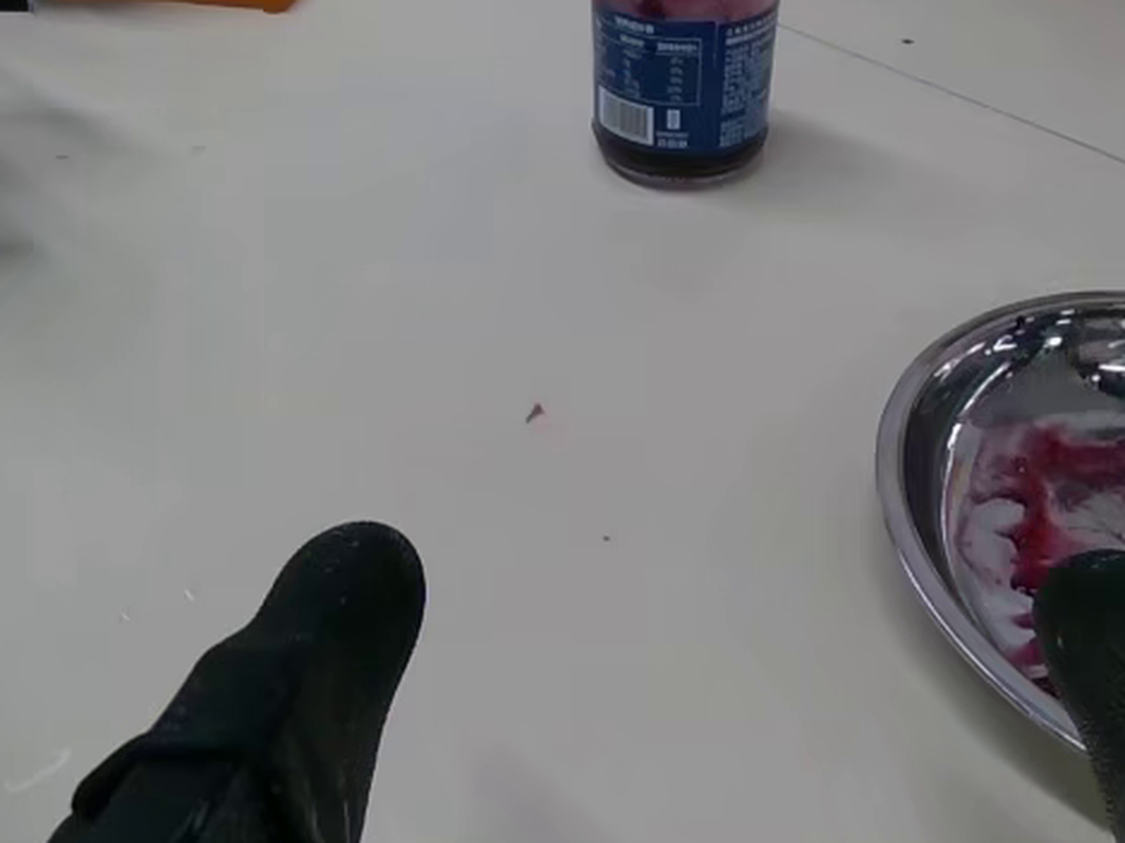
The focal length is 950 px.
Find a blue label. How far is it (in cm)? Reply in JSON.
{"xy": [680, 87], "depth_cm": 27.7}
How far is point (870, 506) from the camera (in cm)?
21.6
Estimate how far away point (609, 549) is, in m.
0.207
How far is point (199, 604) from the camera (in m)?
0.196
